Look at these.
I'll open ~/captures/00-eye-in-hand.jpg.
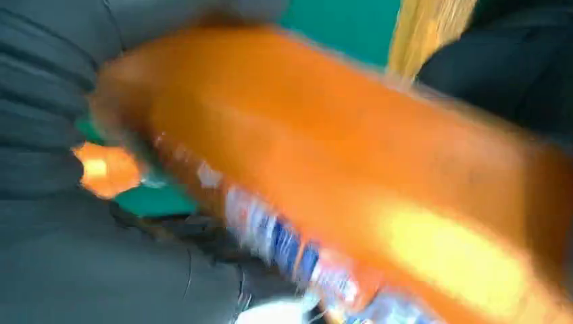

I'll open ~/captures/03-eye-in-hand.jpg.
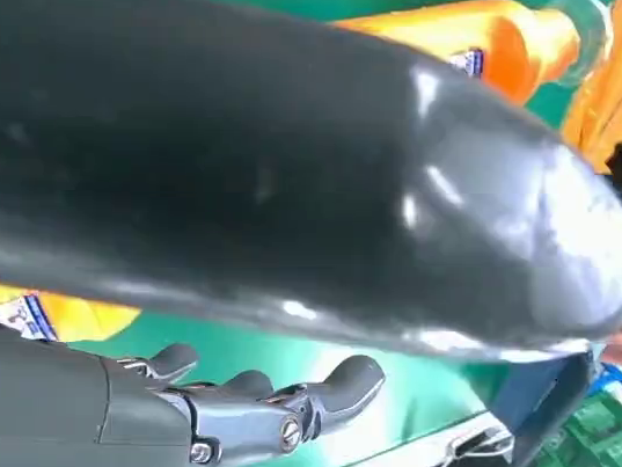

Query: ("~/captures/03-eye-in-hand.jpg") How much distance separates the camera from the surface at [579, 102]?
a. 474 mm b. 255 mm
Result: a
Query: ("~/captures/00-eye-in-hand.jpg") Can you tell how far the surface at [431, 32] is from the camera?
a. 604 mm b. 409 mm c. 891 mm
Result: b
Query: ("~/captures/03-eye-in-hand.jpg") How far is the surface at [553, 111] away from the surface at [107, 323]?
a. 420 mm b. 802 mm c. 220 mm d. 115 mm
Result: a
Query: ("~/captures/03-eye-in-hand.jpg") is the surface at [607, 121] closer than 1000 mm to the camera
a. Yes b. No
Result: a
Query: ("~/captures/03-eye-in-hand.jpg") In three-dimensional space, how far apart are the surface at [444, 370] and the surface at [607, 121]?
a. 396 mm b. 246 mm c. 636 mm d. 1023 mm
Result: a
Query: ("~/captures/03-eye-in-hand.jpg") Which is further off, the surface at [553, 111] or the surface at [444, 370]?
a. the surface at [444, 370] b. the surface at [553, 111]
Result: a
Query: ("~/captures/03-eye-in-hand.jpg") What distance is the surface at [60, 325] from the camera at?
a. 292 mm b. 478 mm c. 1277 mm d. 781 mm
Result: a
